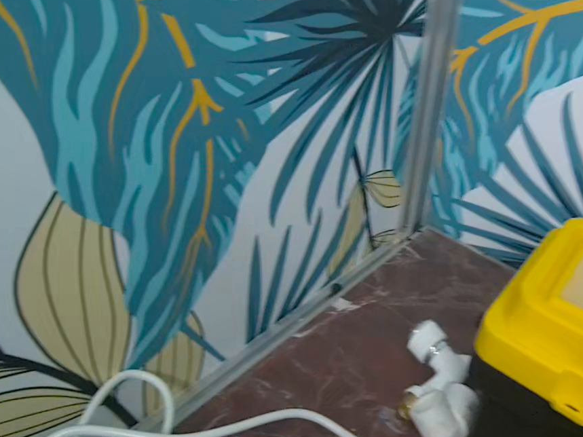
The camera is separated from the spot at x=428, y=33 by 22.2 inches.
The spot at x=81, y=328 has a depth from the camera of 15.9 inches.
In this photo, of the spot at x=91, y=54 and the spot at x=93, y=289, the more distant one is the spot at x=93, y=289.
From where the picture was taken, the spot at x=480, y=270 is about 22.4 inches away.
As the crow flies, the spot at x=91, y=54 to the spot at x=428, y=33 is 15.6 inches.
The distance between the lens and the spot at x=396, y=289 is 21.5 inches.
Taking depth into account, the spot at x=81, y=328 and the spot at x=93, y=289 are 1.3 inches apart.
